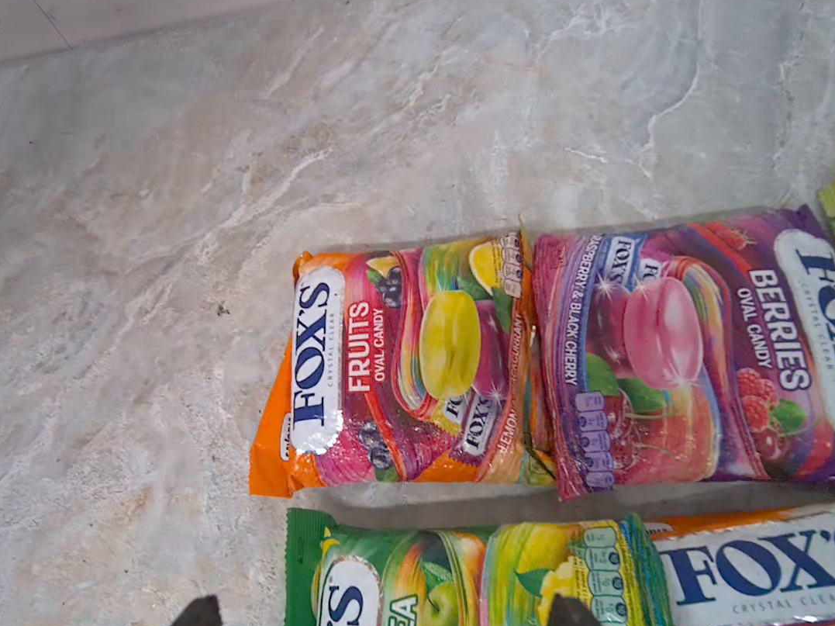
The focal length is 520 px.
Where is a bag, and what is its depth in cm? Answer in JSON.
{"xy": [405, 396], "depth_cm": 25.5}
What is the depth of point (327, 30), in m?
0.43
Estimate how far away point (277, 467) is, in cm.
26.9
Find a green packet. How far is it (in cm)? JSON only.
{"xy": [415, 613], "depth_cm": 19.5}
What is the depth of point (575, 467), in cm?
23.3
